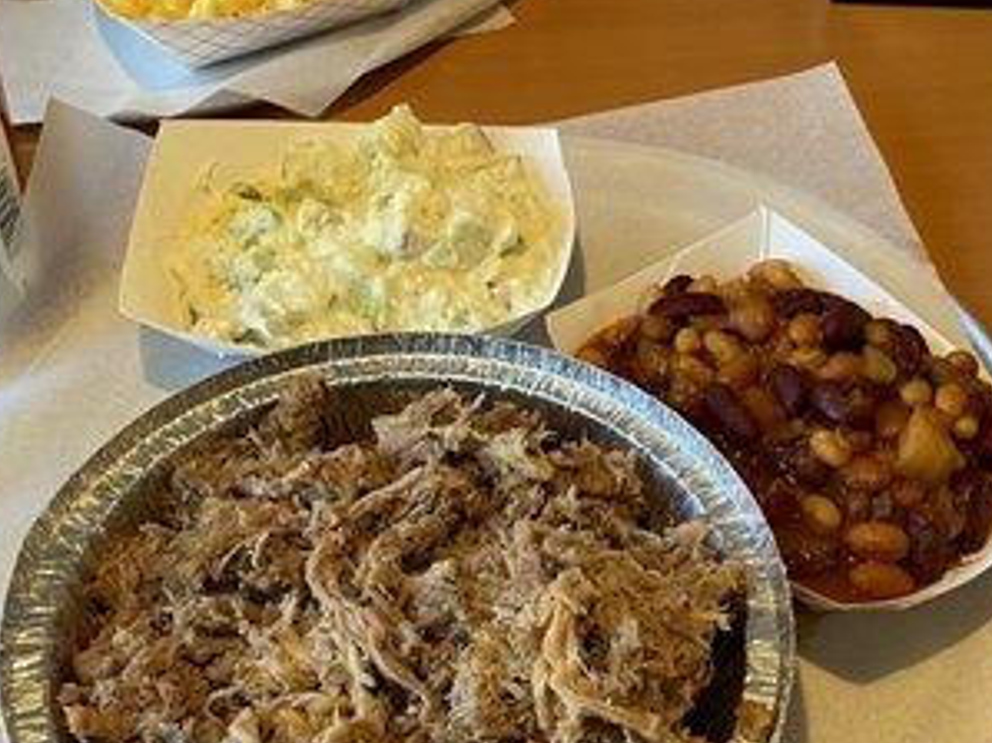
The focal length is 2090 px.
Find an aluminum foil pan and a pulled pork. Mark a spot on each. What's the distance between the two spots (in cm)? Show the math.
Aluminum foil pan: at (356, 403), depth ~ 53.5 cm
Pulled pork: at (399, 675), depth ~ 46.1 cm
Gap across the image ~ 6.6 cm
Depth gap = 53.5 - 46.1 = 7.4 cm
Straight-line distance = sqrt(gap across the image**2 + depth gap**2) = sqrt(6.6**2 + 7.4**2) = 9.9 cm
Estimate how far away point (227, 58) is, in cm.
69.8
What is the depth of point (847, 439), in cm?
53.7
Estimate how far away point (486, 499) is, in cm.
50.5
